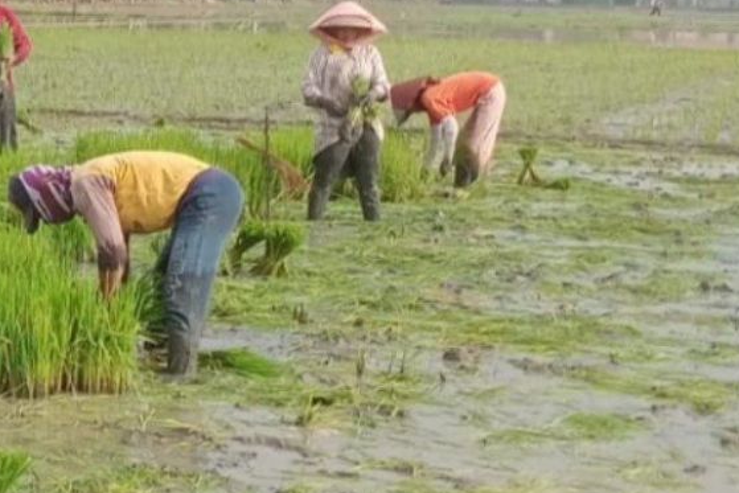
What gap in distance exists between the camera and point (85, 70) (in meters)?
18.5

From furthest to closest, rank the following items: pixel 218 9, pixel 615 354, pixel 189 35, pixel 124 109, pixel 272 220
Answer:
pixel 218 9 > pixel 189 35 > pixel 124 109 > pixel 272 220 > pixel 615 354

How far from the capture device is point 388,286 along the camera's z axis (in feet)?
21.8

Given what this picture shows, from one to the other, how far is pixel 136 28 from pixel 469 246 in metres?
24.1

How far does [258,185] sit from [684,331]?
3052mm

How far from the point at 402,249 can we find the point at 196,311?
2573 mm

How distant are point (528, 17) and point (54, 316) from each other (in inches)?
1859

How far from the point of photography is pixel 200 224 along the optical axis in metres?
5.02

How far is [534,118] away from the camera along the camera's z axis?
1459 cm

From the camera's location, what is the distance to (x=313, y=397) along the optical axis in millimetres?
4802

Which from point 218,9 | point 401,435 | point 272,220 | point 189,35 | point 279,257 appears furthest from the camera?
point 218,9

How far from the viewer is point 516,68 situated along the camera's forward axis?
70.6ft

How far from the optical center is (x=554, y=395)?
5009mm

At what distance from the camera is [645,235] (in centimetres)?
819

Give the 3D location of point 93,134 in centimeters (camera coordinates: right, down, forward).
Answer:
(-157, -64, 955)

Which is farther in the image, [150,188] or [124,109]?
[124,109]

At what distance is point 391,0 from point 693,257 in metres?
63.7

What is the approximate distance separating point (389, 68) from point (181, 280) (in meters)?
15.0

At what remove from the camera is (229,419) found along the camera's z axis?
4.65m

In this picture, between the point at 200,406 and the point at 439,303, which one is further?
the point at 439,303

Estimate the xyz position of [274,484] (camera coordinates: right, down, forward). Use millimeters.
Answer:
(-229, 572, 4065)

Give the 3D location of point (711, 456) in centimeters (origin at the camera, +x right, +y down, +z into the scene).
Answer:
(90, 55, 443)

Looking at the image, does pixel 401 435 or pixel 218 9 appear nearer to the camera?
pixel 401 435
